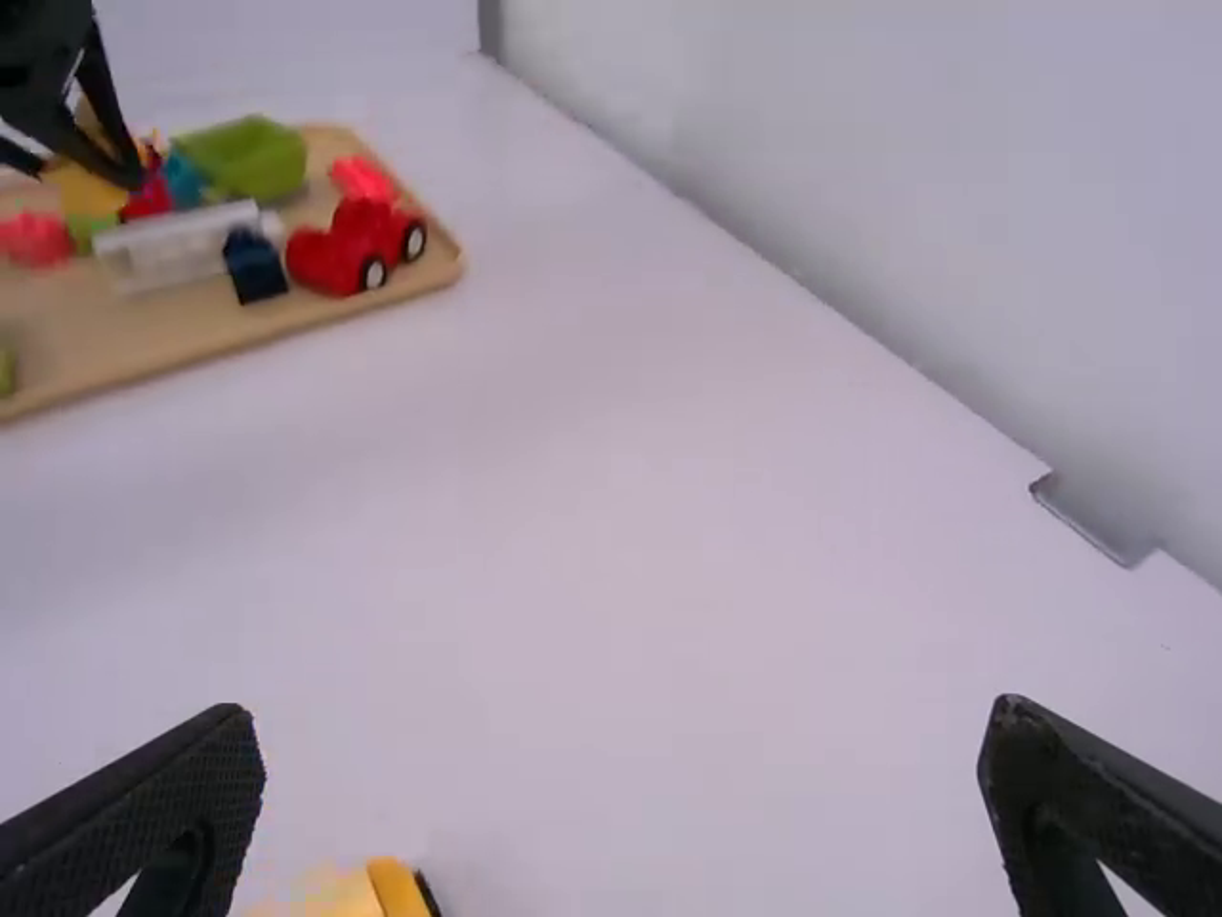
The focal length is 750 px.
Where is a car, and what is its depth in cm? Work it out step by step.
Pixel: (346, 258)
Edges: (300, 282), (414, 209)
Apparent span = sqrt((414 - 300)^2 + (282 - 209)^2) = 135 px
Actual span: about 9.1 cm
Distance from the camera = focal length * actual span / apparent span = 750 * 9.1 / 135 = 50.6 cm
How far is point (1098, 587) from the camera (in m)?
0.376
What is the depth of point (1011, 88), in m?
0.399
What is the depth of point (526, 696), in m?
0.316
